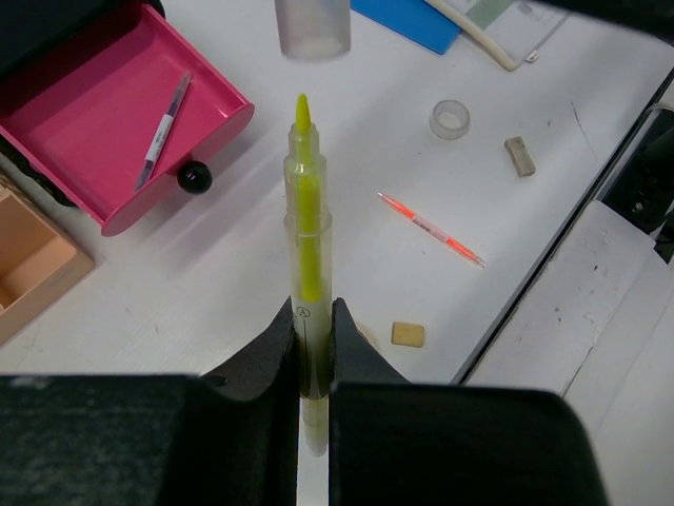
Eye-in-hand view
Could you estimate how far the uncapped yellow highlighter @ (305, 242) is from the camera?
3.7 in
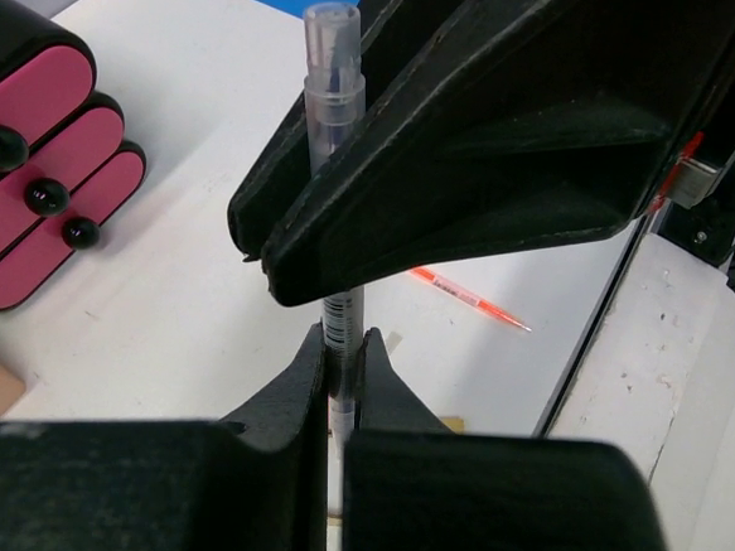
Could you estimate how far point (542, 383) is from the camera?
17.5 in
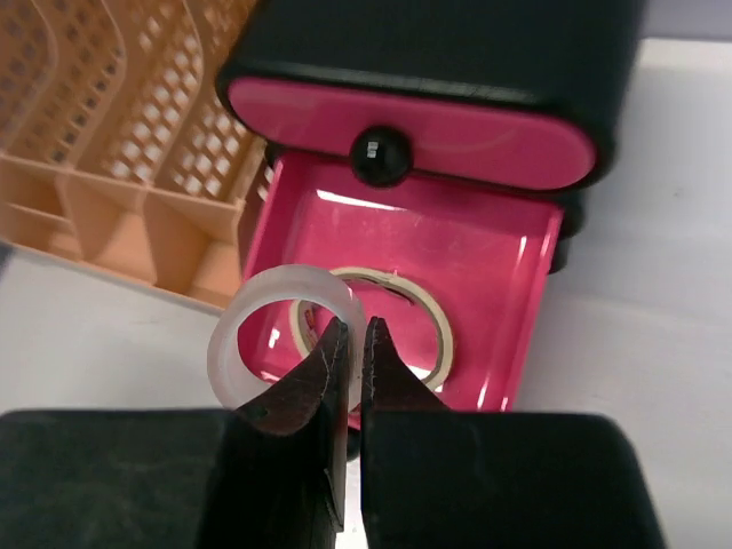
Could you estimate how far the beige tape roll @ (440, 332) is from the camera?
10.0 in
